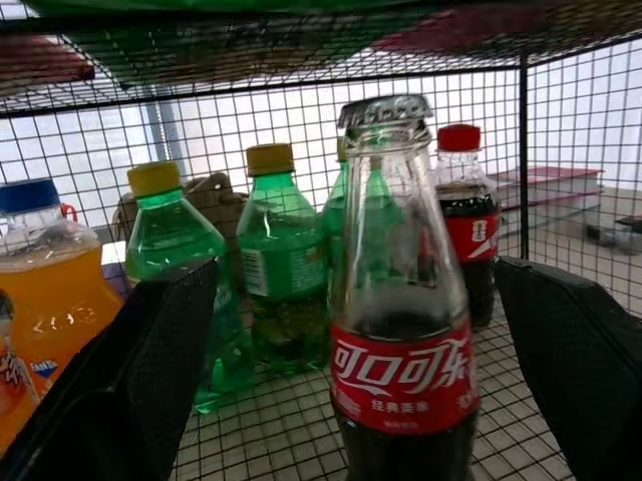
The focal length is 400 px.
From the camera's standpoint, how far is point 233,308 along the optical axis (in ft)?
0.93

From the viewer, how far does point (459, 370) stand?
134 millimetres

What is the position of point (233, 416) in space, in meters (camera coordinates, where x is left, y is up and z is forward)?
(0.061, -0.119, 0.265)

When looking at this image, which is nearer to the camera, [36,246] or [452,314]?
[452,314]

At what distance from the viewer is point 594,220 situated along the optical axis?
618 millimetres

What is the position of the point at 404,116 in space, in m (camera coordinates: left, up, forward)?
(-0.027, 0.042, 0.131)

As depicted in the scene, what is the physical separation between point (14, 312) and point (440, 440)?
0.23 meters

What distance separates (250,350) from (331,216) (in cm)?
11.7

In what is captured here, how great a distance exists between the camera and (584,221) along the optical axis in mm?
612

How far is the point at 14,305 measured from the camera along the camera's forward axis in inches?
8.46

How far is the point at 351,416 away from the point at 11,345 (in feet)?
0.69

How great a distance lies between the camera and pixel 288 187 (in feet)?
0.89

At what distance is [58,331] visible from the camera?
0.723 feet

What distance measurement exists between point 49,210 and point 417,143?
0.21 meters

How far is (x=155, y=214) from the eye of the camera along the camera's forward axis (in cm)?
23.1

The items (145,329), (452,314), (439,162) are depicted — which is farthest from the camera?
(439,162)

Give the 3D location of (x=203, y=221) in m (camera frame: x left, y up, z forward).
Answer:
(0.078, 0.013, 0.254)

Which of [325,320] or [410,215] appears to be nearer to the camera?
[410,215]

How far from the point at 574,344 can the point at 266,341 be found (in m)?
0.24

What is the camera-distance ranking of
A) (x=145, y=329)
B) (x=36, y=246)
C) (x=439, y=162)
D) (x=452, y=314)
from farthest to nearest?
(x=439, y=162) > (x=36, y=246) > (x=452, y=314) > (x=145, y=329)

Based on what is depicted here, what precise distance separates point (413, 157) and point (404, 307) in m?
0.05

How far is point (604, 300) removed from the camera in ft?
0.23

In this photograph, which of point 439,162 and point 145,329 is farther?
point 439,162
